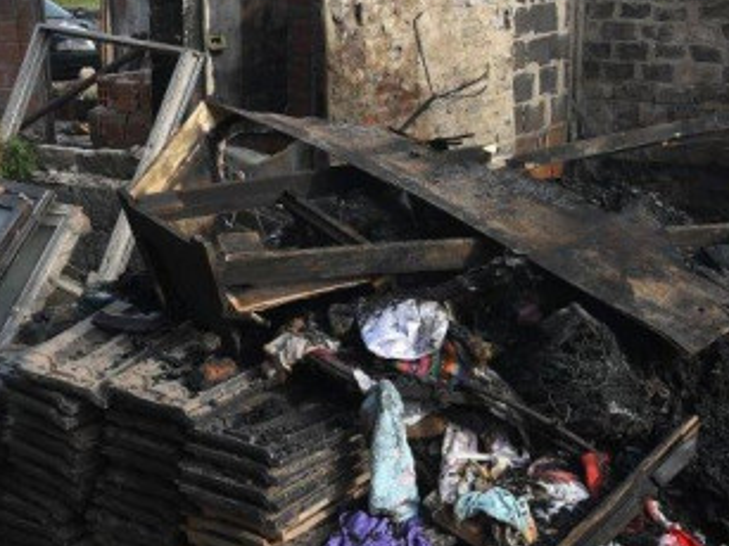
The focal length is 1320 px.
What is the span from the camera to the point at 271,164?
19.8ft

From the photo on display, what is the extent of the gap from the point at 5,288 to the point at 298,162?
1.77 meters

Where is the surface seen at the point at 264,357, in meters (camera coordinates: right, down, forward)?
(-0.33, 0.28, 4.42)

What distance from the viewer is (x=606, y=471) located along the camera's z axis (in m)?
4.06

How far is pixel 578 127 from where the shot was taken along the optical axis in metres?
9.61

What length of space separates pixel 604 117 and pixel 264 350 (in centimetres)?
576

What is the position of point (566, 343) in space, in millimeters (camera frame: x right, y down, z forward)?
(658, 228, 4256)

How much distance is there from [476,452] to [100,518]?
1218 millimetres

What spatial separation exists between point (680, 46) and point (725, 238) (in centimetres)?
436

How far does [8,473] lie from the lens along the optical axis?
4530 millimetres

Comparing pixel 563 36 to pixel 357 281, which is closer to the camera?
pixel 357 281

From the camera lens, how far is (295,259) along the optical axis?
4.45 meters

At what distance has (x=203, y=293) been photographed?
14.7ft

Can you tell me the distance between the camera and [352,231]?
16.0ft

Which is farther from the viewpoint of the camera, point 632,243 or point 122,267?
point 122,267

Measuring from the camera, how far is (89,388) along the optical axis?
13.9 feet

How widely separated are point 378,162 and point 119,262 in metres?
2.26

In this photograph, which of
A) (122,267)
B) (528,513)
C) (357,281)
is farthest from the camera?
(122,267)

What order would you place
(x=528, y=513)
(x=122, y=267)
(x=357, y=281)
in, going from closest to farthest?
(x=528, y=513) < (x=357, y=281) < (x=122, y=267)

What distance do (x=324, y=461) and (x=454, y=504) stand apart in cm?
42

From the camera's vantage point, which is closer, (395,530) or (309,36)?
(395,530)

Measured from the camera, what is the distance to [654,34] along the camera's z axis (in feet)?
30.3

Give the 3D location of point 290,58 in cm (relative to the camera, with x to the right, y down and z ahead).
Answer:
(-45, -131, 819)
